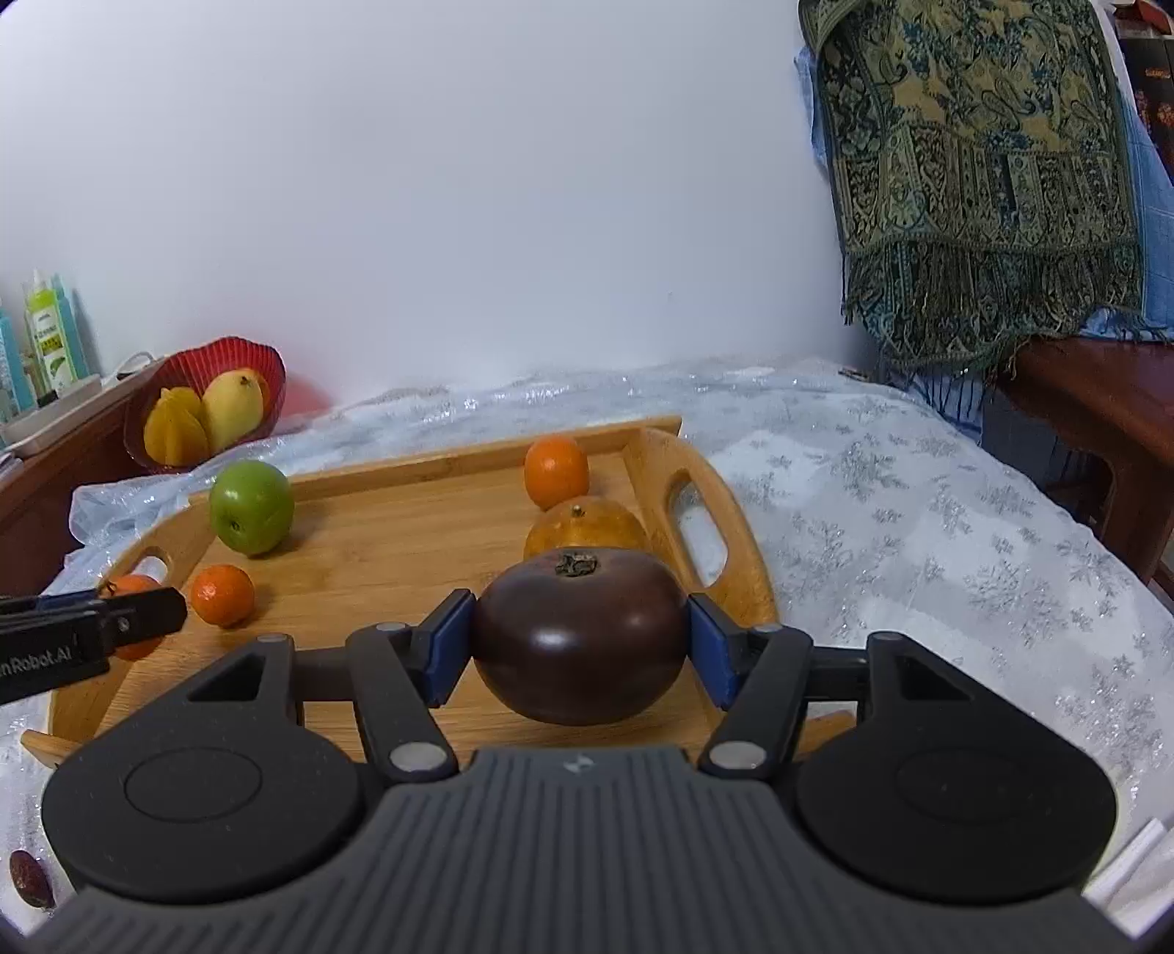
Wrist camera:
The dark purple tomato-like fruit at column 580, row 646 has a width of 2.0 inches.
The 3D distance between the snowflake tablecloth at column 918, row 514 and the dark purple tomato-like fruit at column 580, row 646 comes to 10.0 inches.
Given the dark purple tomato-like fruit at column 580, row 646 and the snowflake tablecloth at column 918, row 514, the farther one from the lens is the snowflake tablecloth.
